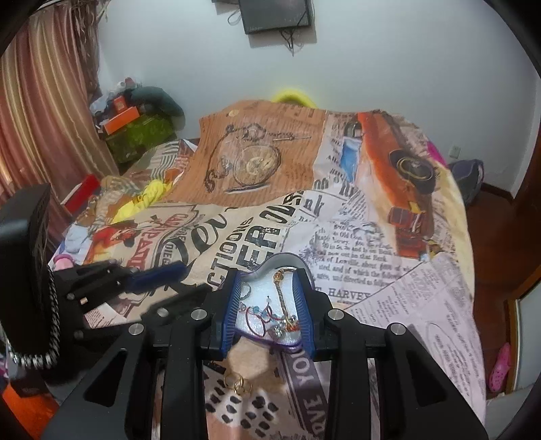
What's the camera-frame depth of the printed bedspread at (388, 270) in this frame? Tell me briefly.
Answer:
Around 8.2 in.
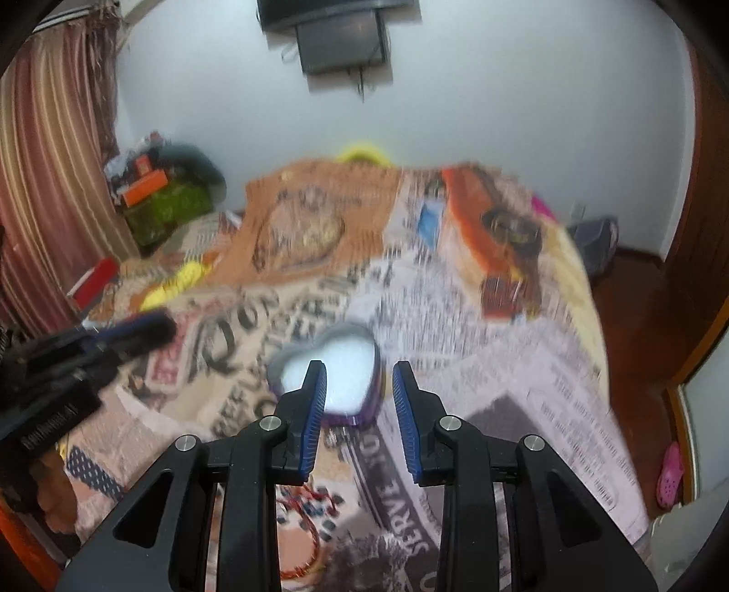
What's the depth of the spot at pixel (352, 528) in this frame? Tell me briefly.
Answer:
Around 5.6 in.
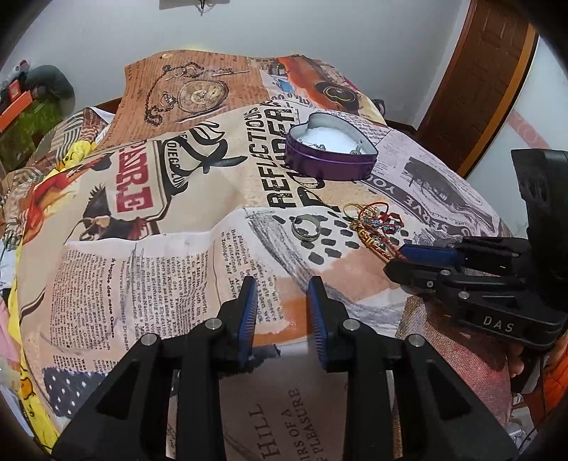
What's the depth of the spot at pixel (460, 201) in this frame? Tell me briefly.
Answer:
Around 9.4 in.
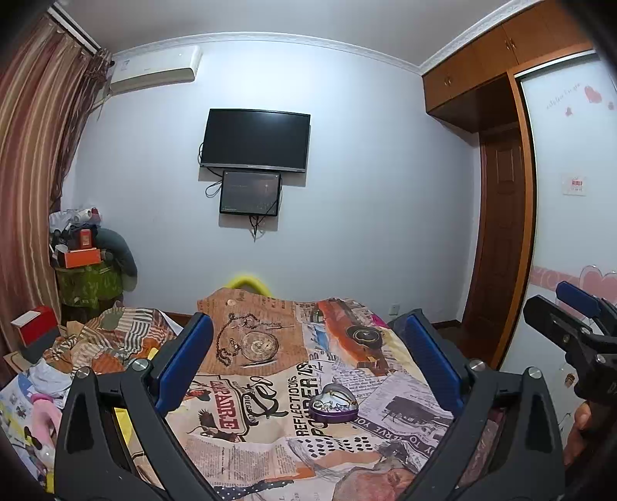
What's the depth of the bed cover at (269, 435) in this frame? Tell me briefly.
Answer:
Around 12.9 in.
